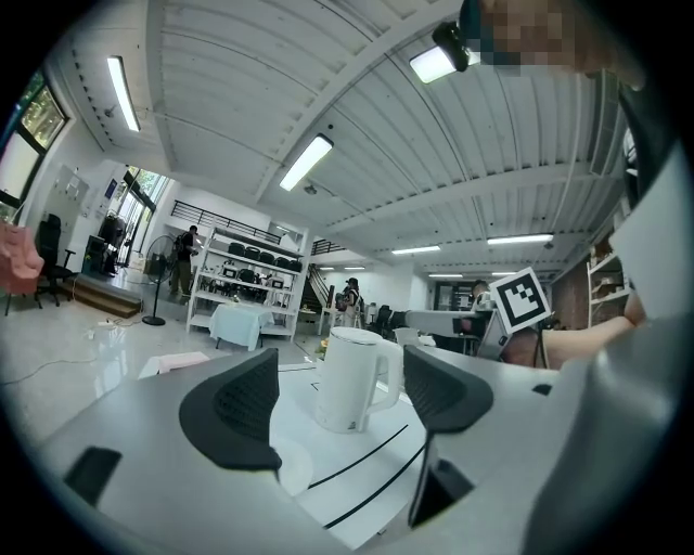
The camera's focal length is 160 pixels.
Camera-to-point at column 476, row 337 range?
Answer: approx. 0.5 feet
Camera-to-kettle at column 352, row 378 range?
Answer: approx. 1.0 feet
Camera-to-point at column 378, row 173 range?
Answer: approx. 6.8 feet
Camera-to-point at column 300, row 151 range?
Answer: approx. 6.0 feet
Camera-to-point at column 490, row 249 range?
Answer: approx. 10.5 feet
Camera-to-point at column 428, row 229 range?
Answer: approx. 10.6 feet
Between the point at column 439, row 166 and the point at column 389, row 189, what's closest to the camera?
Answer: the point at column 439, row 166
